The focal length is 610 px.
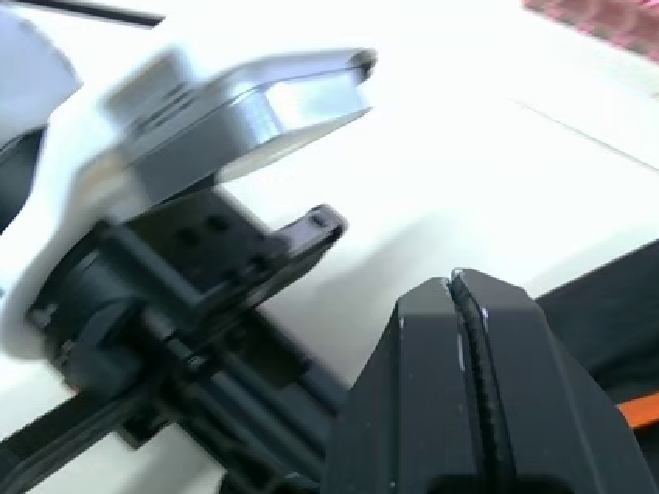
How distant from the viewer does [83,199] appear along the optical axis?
0.443 ft

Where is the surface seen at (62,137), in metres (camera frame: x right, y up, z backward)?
(-0.054, 0.022, -0.130)

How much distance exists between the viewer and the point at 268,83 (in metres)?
0.115

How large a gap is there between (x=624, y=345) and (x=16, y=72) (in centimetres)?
18.7

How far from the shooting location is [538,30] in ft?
1.163

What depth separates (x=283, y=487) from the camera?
0.474ft

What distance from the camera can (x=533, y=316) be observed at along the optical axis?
73 millimetres

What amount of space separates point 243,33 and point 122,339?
0.075m

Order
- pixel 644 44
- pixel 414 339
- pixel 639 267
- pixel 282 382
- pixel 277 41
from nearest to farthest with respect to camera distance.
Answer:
pixel 414 339 < pixel 277 41 < pixel 282 382 < pixel 639 267 < pixel 644 44

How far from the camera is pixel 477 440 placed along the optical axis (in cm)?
6.0

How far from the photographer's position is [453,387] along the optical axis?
0.064 meters

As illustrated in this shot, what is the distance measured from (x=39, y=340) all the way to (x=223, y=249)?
0.049m

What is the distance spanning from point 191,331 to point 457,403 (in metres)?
0.090

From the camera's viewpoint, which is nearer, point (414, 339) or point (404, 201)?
point (414, 339)

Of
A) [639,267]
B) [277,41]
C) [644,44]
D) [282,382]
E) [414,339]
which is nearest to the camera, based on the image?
[414,339]

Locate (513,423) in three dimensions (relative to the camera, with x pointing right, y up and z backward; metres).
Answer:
(0.018, -0.018, -0.060)

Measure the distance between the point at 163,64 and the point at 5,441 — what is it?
0.274 feet

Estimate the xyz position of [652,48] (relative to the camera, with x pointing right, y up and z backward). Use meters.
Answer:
(0.178, 0.110, -0.320)

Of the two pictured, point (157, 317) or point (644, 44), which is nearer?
point (157, 317)

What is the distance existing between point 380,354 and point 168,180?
0.226 ft

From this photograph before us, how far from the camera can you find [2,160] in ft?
0.516

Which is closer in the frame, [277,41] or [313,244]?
[277,41]

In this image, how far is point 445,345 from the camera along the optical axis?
0.228 ft
